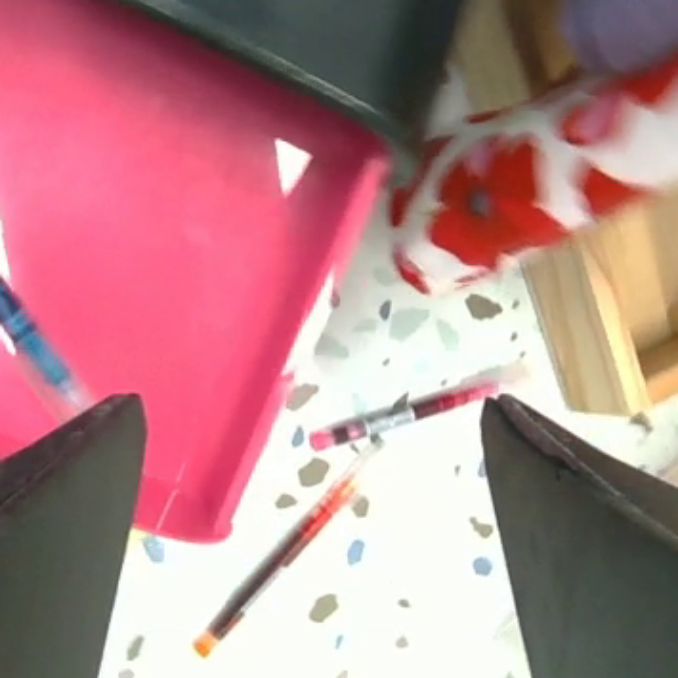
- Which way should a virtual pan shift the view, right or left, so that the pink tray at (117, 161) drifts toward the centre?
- left
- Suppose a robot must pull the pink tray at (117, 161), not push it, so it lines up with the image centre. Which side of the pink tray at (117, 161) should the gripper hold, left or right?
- right
